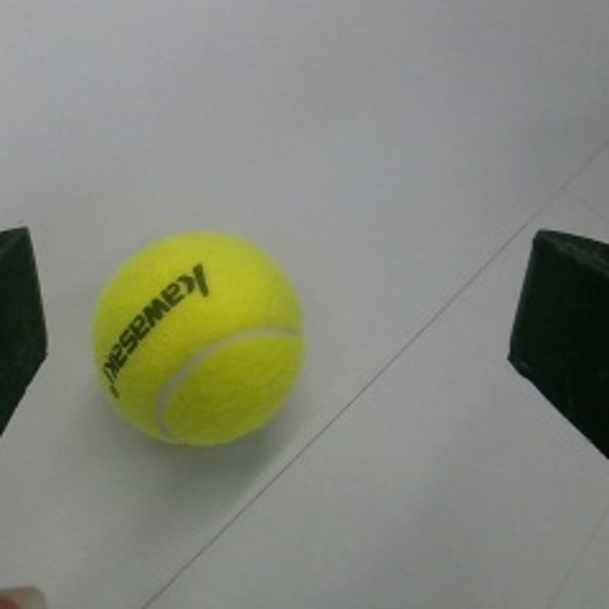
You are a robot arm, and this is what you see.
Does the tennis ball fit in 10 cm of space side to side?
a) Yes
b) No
a

